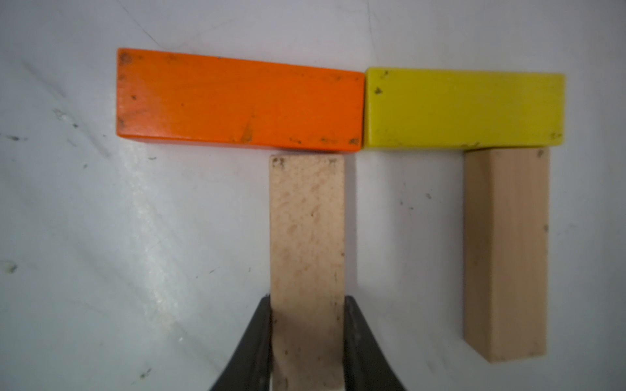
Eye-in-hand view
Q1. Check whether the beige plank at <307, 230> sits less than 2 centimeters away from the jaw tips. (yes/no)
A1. No

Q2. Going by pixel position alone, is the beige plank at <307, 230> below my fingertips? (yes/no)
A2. No

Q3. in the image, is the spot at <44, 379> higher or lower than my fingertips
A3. Lower

